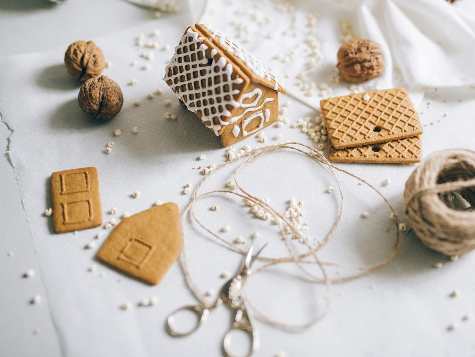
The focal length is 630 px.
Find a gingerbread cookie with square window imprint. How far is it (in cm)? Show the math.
Location: (145, 243)
Edges: (111, 265), (179, 220)
Size in the image = √((179 - 111)² + (265 - 220)²) = 82 px
Real size ≈ 6.3 cm
Depth = focal length · real size / size in the image = 630 · 6.3 / 82 = 48.4 cm
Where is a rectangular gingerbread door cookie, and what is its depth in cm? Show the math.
Location: (76, 199)
Edges: (75, 169), (76, 230)
Size in the image = √((76 - 75)² + (230 - 169)²) = 61 px
Real size ≈ 4.9 cm
Depth = focal length · real size / size in the image = 630 · 4.9 / 61 = 50.6 cm
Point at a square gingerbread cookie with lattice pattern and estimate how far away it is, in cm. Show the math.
Location: (369, 118)
Edges: (325, 121), (418, 114)
Size in the image = √((418 - 325)² + (121 - 114)²) = 93 px
Real size ≈ 8.1 cm
Depth = focal length · real size / size in the image = 630 · 8.1 / 93 = 54.9 cm
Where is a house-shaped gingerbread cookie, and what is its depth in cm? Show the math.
Location: (222, 84)
Edges: (180, 42), (267, 125)
Size in the image = √((267 - 180)² + (125 - 42)²) = 120 px
Real size ≈ 9.9 cm
Depth = focal length · real size / size in the image = 630 · 9.9 / 120 = 52.0 cm
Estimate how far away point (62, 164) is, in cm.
53.1
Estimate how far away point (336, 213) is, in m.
0.512
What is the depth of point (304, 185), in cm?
52.8
